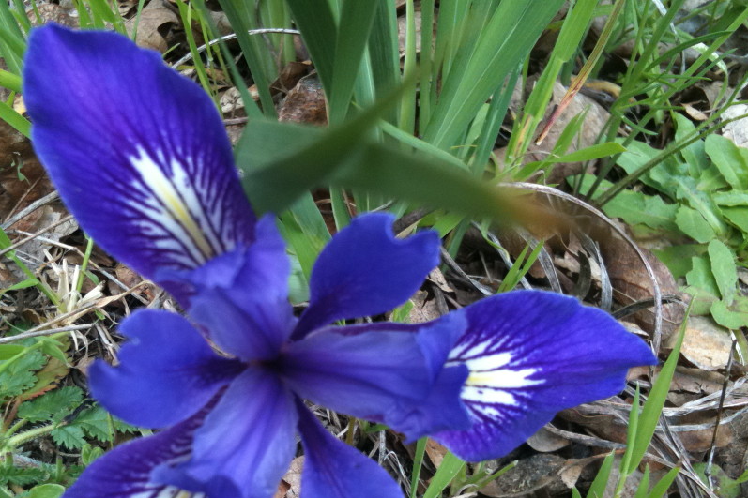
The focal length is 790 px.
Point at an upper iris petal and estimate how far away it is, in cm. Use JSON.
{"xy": [133, 151], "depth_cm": 9.2}
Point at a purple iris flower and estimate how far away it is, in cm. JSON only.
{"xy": [254, 371], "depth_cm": 9.8}
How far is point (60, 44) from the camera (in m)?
0.087
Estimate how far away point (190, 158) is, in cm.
9.4
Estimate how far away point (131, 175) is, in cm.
9.3
